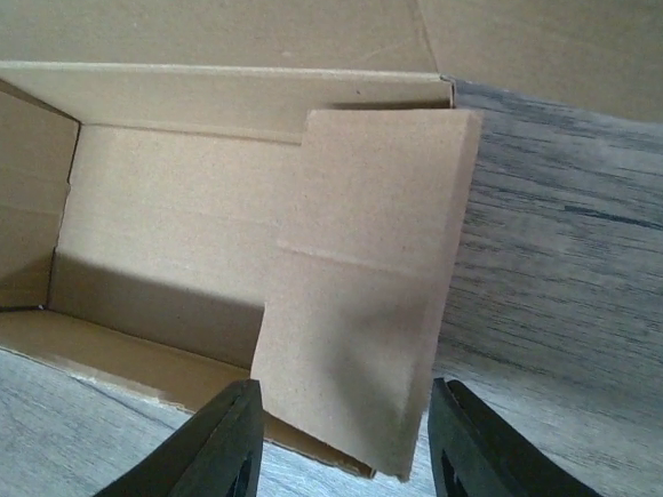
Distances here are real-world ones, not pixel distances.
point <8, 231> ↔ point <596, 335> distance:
22.8 cm
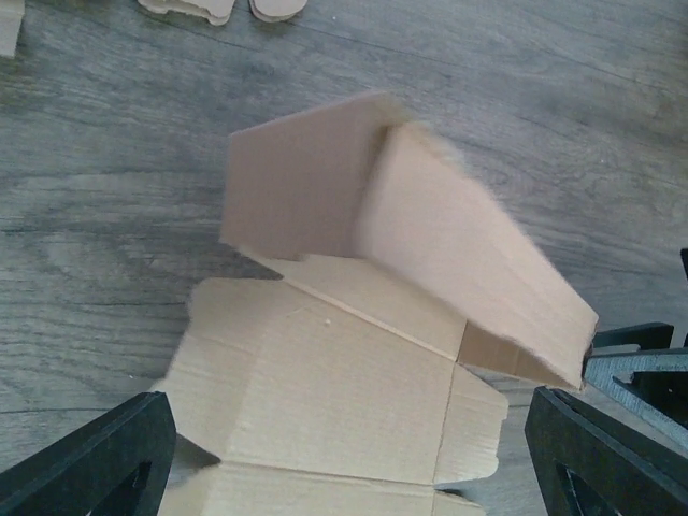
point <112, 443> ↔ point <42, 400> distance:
20.2 cm
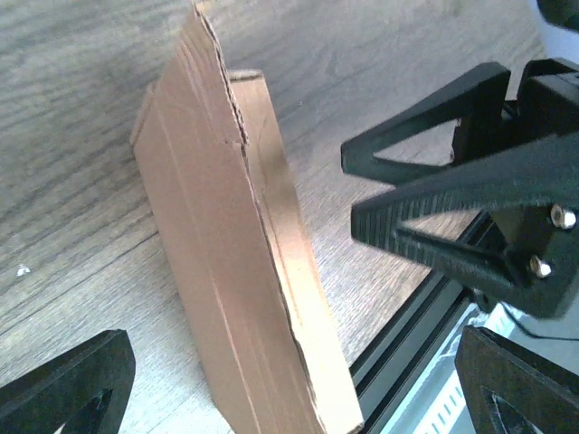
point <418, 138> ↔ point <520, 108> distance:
20.5 cm
